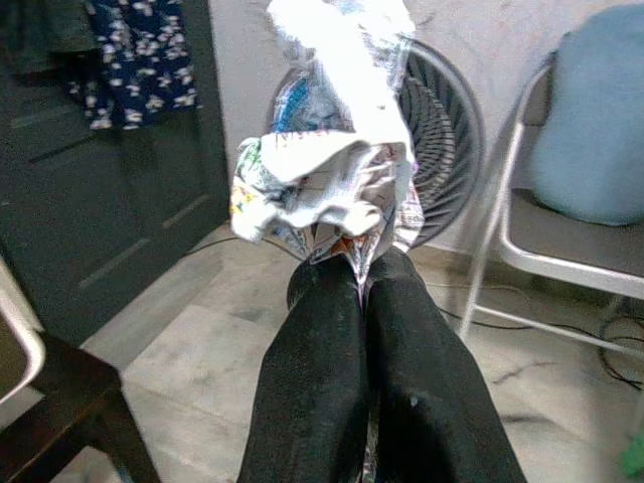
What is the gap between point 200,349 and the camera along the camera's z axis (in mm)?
1025

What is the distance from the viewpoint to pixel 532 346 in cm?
102.8

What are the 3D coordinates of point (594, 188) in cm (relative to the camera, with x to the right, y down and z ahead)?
(57.7, -10.5, 86.2)

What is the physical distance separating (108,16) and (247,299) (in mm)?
747

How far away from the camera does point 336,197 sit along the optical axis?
0.077 metres

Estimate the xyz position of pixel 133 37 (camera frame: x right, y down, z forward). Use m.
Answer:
(-0.439, -0.465, 0.940)

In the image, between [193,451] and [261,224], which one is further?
[193,451]

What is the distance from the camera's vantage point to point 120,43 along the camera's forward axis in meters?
0.837

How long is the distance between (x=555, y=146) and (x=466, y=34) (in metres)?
0.353

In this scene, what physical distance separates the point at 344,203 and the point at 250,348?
1011 millimetres

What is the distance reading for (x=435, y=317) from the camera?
69 millimetres

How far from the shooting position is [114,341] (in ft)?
3.416

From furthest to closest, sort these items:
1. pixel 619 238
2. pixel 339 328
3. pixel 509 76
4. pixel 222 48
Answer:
pixel 222 48
pixel 509 76
pixel 619 238
pixel 339 328

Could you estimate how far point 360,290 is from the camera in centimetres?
7.6

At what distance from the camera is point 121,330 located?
1072 millimetres

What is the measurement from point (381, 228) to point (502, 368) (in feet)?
3.415

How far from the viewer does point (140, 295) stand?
1.175 metres

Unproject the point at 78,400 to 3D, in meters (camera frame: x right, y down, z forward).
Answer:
(-0.286, 0.191, 0.477)

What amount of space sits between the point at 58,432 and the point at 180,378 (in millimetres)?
531

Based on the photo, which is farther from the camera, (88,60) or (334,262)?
(88,60)

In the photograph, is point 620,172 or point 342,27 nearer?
point 342,27

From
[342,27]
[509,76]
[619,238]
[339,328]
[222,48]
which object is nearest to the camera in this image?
[339,328]

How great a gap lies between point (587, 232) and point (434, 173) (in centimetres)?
56.3
